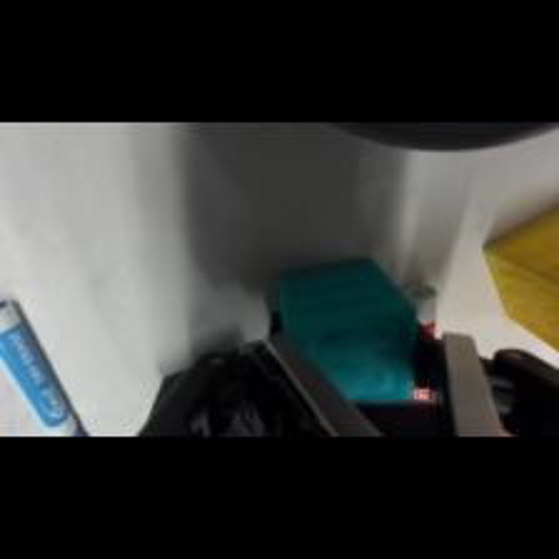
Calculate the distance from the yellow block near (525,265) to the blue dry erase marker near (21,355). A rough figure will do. It comes to 27 cm.
